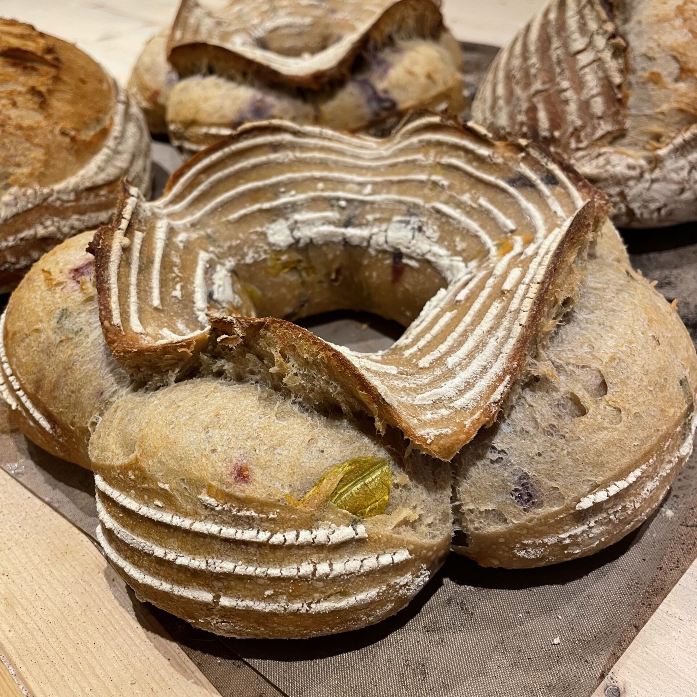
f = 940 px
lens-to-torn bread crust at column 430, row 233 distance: 14.2 inches
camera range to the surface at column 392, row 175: 14.7 inches
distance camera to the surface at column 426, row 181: 14.4 inches
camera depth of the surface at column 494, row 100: 17.5 inches
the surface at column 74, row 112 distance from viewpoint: 16.3 inches
